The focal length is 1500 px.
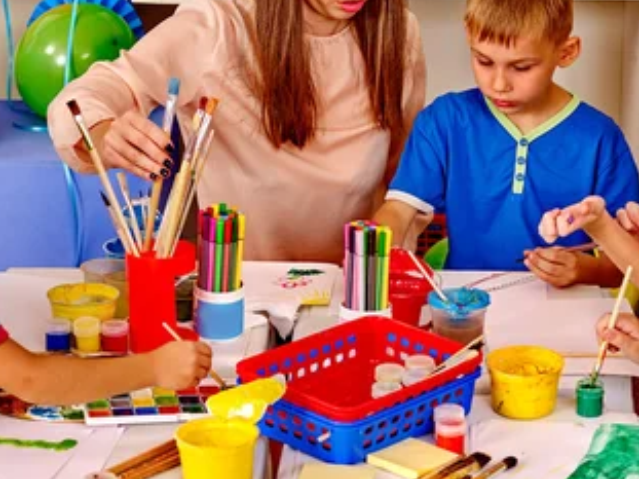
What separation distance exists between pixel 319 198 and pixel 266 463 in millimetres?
947

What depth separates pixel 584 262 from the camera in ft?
6.25

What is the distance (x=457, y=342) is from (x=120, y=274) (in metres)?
0.44

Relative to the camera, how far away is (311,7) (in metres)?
2.21

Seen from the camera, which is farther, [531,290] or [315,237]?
[315,237]

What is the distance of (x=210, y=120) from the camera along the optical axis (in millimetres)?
1635

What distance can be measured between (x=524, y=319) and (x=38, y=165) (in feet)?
4.44

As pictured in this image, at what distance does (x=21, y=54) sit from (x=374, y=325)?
1573mm

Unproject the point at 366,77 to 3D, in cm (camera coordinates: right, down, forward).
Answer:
(7, -25, 228)

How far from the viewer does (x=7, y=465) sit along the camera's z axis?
54.3 inches

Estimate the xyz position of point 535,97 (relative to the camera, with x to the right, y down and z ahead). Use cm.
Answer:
(30, -20, 211)

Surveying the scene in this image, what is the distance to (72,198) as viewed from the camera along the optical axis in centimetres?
287

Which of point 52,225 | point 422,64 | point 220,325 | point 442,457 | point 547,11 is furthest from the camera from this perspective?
point 52,225

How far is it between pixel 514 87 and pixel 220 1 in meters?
0.49

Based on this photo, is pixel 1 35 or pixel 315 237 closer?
pixel 315 237

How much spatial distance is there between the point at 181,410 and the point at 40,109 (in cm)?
166

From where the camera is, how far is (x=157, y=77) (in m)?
2.21

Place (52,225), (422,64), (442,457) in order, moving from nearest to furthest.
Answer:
1. (442,457)
2. (422,64)
3. (52,225)

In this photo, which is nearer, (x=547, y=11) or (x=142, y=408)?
(x=142, y=408)

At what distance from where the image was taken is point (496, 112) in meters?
2.13

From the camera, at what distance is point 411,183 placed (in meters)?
2.16

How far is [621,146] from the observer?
211 centimetres

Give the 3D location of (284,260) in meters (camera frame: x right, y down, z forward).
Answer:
(-0.05, 0.03, 2.33)
